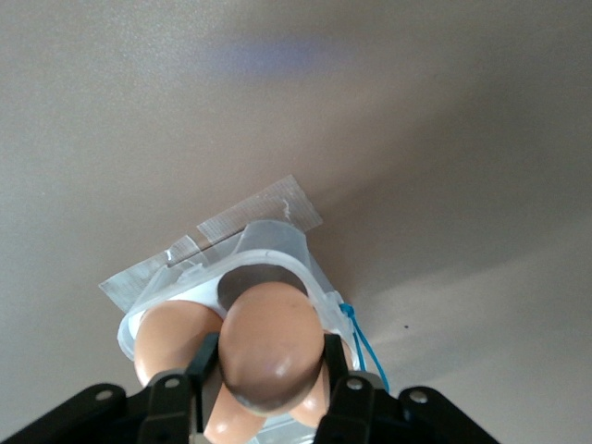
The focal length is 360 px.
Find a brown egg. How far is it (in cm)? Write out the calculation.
Location: (270, 351)
Edges: (271, 282), (271, 414)
Apparent span = 414 − 282 = 132 px
Real span ≈ 4.9 cm
Distance from the camera = focal length × real span ÷ apparent span = 360 × 4.9 ÷ 132 = 13.4 cm
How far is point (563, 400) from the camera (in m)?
0.250
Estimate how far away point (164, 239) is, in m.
0.191
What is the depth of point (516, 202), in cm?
17.6
